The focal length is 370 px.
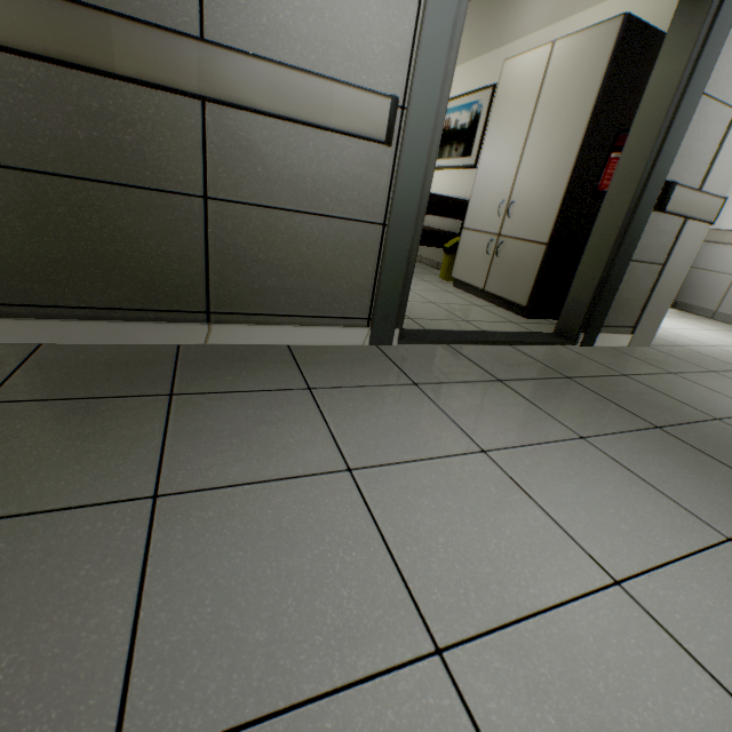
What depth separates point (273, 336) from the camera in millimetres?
1843

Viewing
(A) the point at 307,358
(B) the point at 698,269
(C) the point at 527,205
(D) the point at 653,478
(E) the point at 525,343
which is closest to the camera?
(D) the point at 653,478

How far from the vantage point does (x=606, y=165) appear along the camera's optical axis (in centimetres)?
257

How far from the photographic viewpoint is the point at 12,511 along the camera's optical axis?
31.1 inches

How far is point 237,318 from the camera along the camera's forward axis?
5.77 feet

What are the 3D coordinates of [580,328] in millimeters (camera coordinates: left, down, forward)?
(-1574, -273, 2686)

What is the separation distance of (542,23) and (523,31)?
280 millimetres

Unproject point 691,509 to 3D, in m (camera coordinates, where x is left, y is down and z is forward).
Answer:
(-1.03, 0.45, 1.16)

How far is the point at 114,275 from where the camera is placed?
150 cm

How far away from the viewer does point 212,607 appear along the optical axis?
0.68m

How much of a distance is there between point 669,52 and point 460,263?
2.17 meters

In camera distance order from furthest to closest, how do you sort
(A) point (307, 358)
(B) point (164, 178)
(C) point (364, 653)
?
(A) point (307, 358), (B) point (164, 178), (C) point (364, 653)

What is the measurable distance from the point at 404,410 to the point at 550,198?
2.55 meters

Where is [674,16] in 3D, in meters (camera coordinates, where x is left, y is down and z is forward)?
(-1.77, -2.01, 2.11)

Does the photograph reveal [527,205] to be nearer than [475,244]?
Yes

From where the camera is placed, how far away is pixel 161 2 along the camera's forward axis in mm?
1223

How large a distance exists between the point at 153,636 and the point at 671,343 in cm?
418

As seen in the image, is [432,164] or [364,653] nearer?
[364,653]

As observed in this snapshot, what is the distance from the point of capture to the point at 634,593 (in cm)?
85

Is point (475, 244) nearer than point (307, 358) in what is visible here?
No

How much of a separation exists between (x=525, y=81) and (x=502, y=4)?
1989 millimetres

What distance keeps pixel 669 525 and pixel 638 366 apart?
1.79m

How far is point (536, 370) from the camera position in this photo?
6.97 ft
